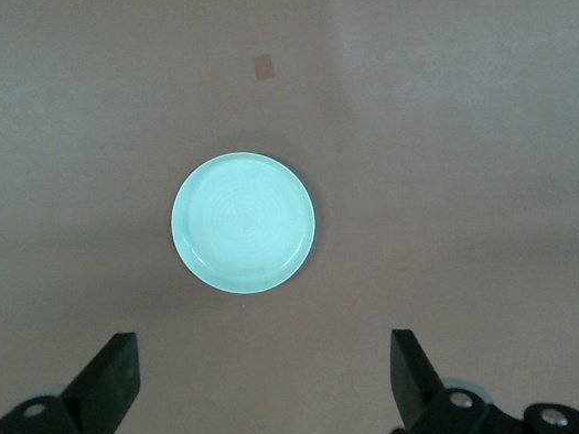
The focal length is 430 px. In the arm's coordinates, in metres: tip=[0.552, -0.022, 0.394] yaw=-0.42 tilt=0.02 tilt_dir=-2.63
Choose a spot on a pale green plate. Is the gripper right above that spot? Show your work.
Pale green plate: pixel (244, 223)
Spot straight below the gripper: (289, 193)
Offset right in the image ≈ -0.060 m
Offset up in the image ≈ -0.038 m
Image right, in the arm's axes = (cos(yaw), sin(yaw)) = (cos(-0.42), sin(-0.42)) = (0.913, -0.408)
Image up, in the arm's axes = (-sin(yaw), cos(yaw)) = (0.408, 0.913)
Move = offset right * image right + offset up * image up = -0.060 * (0.913, -0.408) + (-0.038) * (0.408, 0.913) = (-0.070, -0.010) m
New position = tip + move = (0.552, -0.022) + (-0.070, -0.010) = (0.482, -0.032) m
Length of the move = sqrt((-0.070)^2 + (-0.010)^2) = 0.071 m
Lined up (within 0.02 m)? 0.071 >= 0.02, so no
